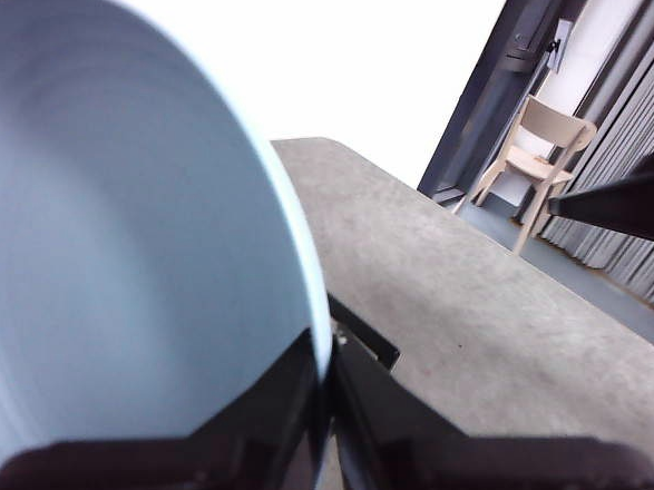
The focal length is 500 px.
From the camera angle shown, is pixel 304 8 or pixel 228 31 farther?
pixel 304 8

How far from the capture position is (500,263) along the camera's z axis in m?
0.885

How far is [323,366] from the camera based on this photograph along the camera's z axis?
115mm

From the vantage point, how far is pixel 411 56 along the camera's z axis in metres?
1.228

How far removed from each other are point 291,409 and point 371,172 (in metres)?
0.967

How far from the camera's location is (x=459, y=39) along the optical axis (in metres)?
1.371

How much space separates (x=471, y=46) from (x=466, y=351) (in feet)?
3.608

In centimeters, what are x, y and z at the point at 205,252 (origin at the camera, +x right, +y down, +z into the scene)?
(-3.8, 0.2, 15.8)

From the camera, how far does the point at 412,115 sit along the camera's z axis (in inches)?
54.72

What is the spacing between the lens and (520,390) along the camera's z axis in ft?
1.981

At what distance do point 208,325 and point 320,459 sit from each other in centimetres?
6.5

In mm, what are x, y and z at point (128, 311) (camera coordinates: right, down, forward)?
(-69, 23, 177)

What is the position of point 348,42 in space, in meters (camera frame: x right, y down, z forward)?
(0.043, -0.410, 1.022)

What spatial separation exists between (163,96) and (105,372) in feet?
0.328

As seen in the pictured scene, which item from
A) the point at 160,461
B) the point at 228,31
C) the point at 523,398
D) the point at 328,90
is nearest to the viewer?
the point at 160,461

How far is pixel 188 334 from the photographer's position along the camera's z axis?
6.64 inches

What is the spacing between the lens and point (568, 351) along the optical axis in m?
0.718

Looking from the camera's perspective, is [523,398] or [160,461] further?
[523,398]

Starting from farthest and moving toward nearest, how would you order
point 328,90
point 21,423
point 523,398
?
point 328,90 → point 523,398 → point 21,423

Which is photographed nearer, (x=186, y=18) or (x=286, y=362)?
(x=286, y=362)

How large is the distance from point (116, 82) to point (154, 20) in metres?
0.026

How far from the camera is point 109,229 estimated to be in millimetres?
174

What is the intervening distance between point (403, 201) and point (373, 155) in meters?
0.412
